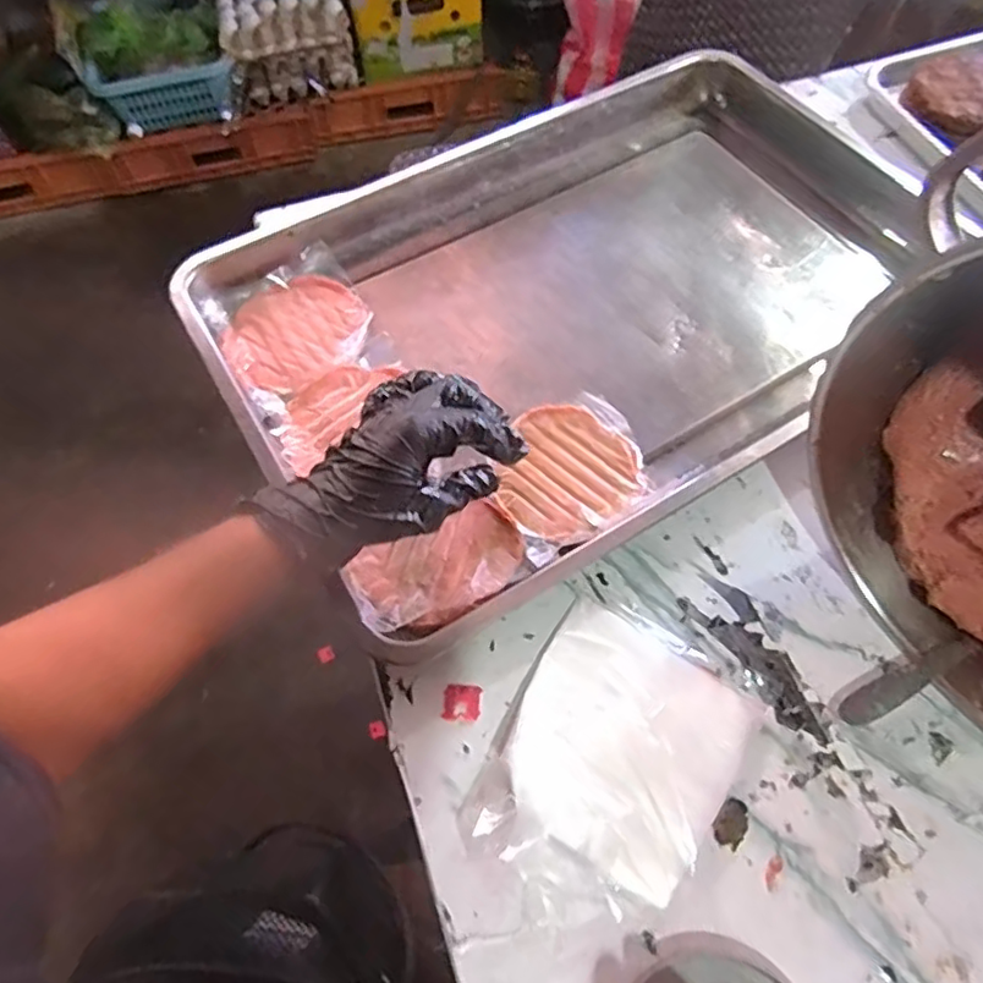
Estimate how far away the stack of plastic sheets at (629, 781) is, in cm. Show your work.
Edges: (671, 643), (531, 924)
Real span: about 18.6 cm
Apparent span = sqrt((671 - 531)^2 + (924 - 643)^2) = 314 px
Focal length: about 690 px
Depth = focal length * real span / apparent span = 690 * 18.6 / 314 = 40.9 cm
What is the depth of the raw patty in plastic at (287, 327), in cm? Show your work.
Edges: (233, 373), (353, 290)
Real span: about 12.0 cm
Apparent span = sqrt((353 - 233)^2 + (373 - 290)^2) = 146 px
Depth = focal length * real span / apparent span = 690 * 12.0 / 146 = 56.7 cm
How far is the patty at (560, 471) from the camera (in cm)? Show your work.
Edges: (493, 494), (647, 493)
Real span: about 11.0 cm
Apparent span = sqrt((647 - 493)^2 + (494 - 493)^2) = 154 px
Depth = focal length * real span / apparent span = 690 * 11.0 / 154 = 49.3 cm
